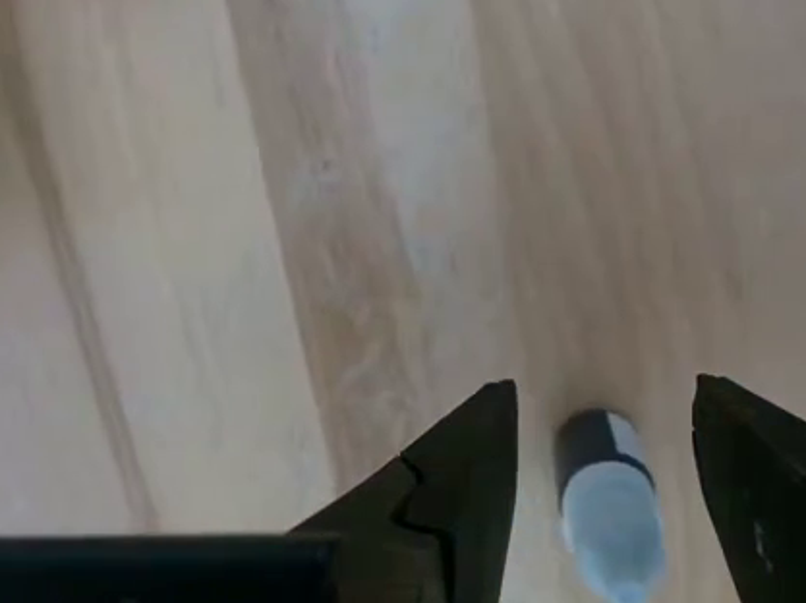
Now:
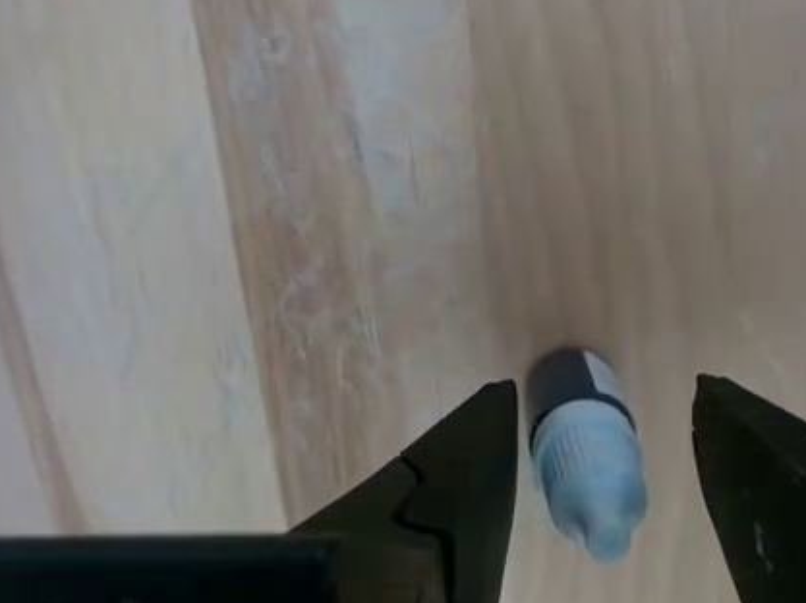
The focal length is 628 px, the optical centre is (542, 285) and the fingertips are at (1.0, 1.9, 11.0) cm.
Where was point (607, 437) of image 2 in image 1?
[628, 497]
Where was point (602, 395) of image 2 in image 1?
[623, 456]
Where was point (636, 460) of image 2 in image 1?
[654, 518]
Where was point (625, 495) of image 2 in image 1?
[644, 550]
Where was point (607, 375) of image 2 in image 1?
[629, 434]
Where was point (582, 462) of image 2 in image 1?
[604, 521]
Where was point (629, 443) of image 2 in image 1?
[647, 502]
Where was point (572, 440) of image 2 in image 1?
[595, 500]
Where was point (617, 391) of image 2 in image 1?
[638, 449]
